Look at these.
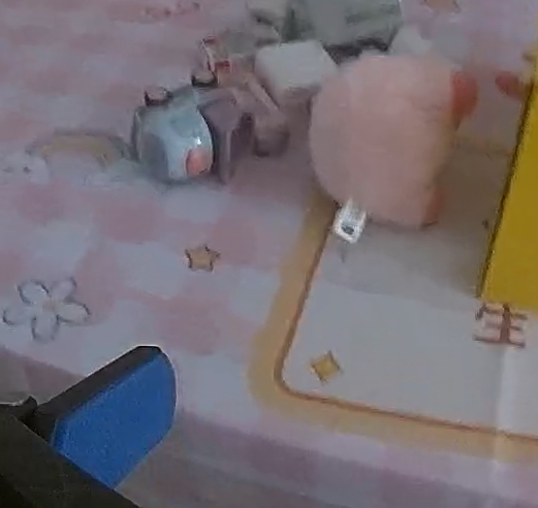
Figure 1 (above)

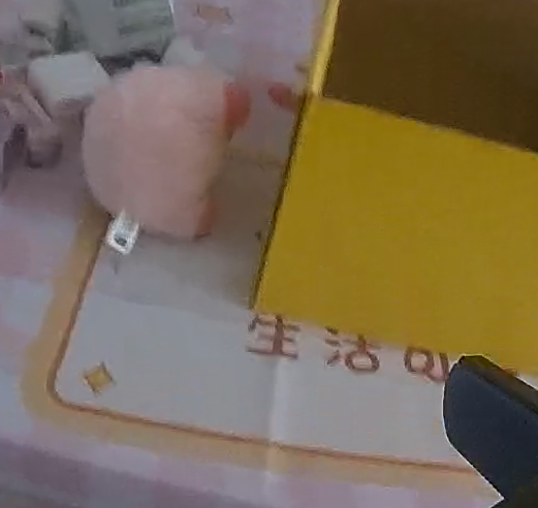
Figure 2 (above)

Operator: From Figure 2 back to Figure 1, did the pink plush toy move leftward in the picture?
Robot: no
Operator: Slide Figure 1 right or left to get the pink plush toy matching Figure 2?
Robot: left
